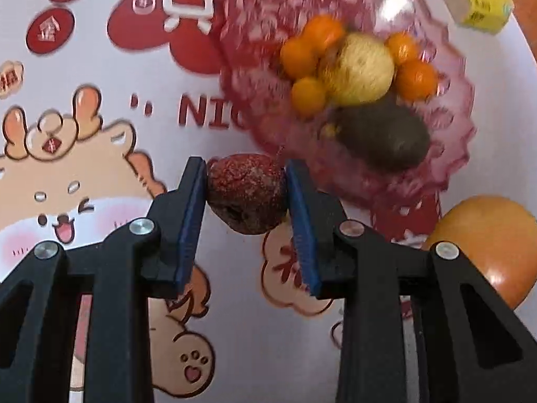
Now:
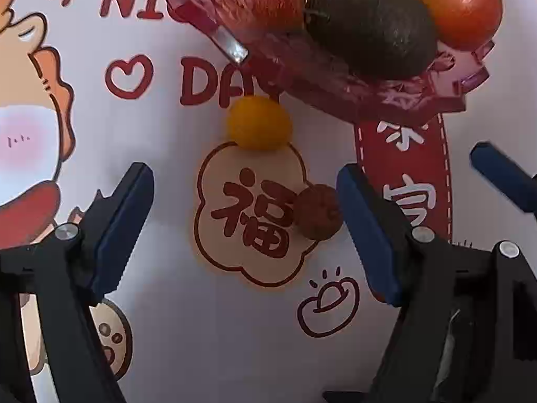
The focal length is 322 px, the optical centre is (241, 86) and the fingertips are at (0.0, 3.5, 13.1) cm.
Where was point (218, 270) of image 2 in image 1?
[277, 306]
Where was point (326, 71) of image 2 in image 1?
[351, 168]
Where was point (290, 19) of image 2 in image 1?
[325, 130]
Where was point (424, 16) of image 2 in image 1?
[423, 121]
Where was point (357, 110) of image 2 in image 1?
[372, 198]
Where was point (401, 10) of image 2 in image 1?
[405, 127]
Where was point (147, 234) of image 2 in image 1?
[228, 285]
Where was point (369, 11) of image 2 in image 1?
[382, 129]
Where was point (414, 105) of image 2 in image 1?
[412, 190]
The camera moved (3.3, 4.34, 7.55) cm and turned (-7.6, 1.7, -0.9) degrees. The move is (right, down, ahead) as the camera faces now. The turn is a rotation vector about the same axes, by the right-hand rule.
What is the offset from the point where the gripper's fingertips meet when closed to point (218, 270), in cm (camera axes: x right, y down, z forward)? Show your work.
Match in image 1: (277, 306)
Lens distortion: too large to triangulate
Depth: about 16.0 cm
Right of the camera: about -1.3 cm
Down from the camera: about 10.3 cm
Offset = (right, down, depth) - fingertips = (-1.3, 10.3, 16.0) - (0.0, 3.5, 13.1) = (-1.3, 6.8, 2.9) cm
Between the fingers? no
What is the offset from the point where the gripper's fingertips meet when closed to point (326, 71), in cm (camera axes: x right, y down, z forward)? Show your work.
Match in image 1: (351, 168)
Lens distortion: too large to triangulate
Depth: about 16.9 cm
Right of the camera = (x - centre x) * depth / focal length = (326 - 241) * 16.9 / 322 = 4.5 cm
Down from the camera = (y - centre y) * depth / focal length = (71 - 86) * 16.9 / 322 = -0.8 cm
Offset = (right, down, depth) - fingertips = (4.5, -0.8, 16.9) - (0.0, 3.5, 13.1) = (4.5, -4.3, 3.8) cm
Between the fingers? no
